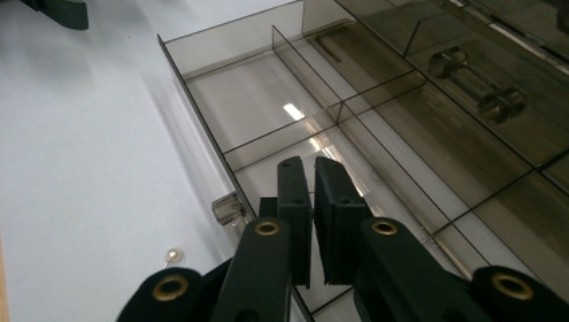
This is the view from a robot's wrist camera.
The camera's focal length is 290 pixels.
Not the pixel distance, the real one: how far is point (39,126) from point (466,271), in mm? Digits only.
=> 219
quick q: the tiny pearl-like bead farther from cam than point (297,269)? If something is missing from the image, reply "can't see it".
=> Yes.
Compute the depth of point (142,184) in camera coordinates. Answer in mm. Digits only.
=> 138
